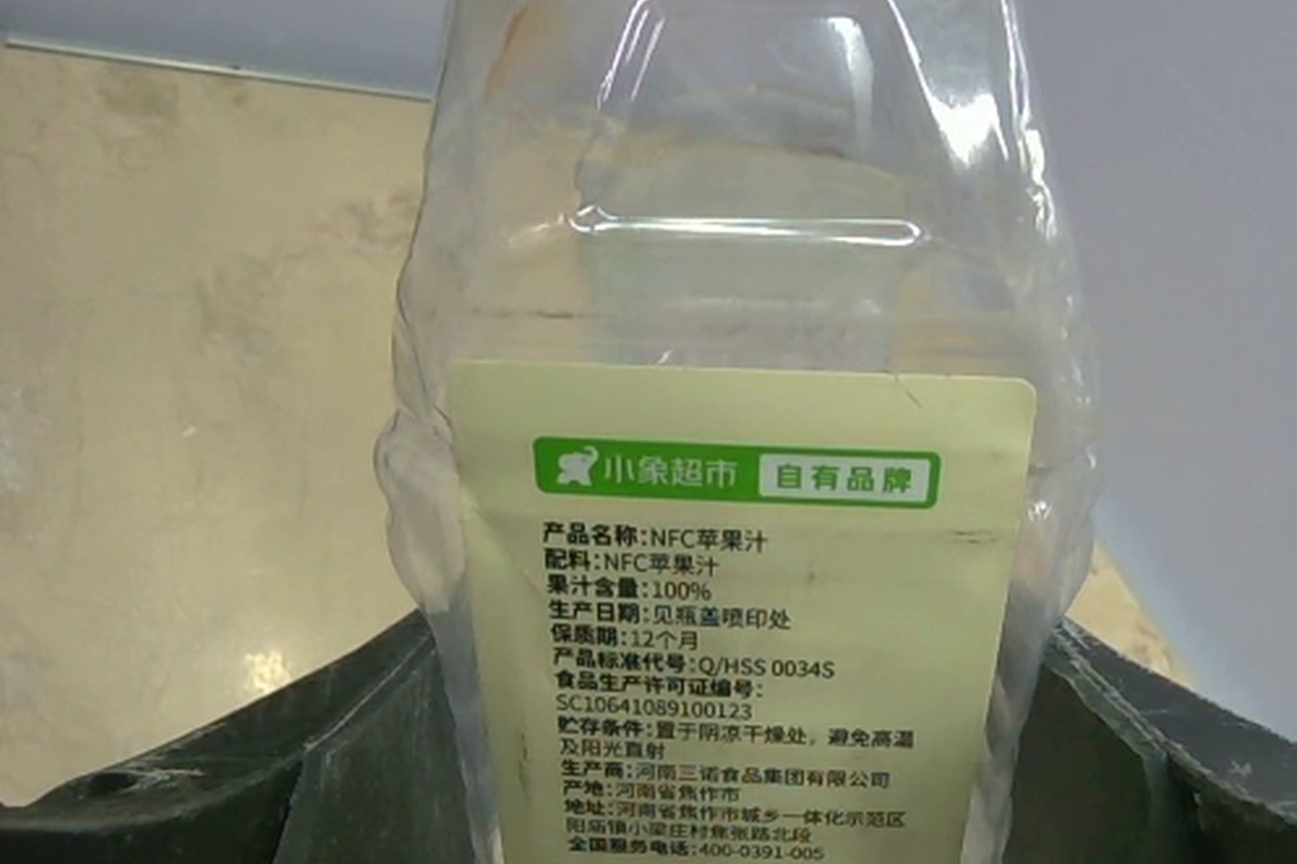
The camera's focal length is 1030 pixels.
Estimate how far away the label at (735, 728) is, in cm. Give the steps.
True size ≈ 4.9 cm
Endpoints: (489, 721), (982, 736)
Size in the image = √((982 - 489)² + (736 - 721)²) = 493 px
Distance from the camera = focal length · true size / size in the image = 1030 · 4.9 / 493 = 10.2 cm
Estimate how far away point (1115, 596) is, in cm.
70.1
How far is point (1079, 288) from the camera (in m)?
0.75
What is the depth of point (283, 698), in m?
0.10
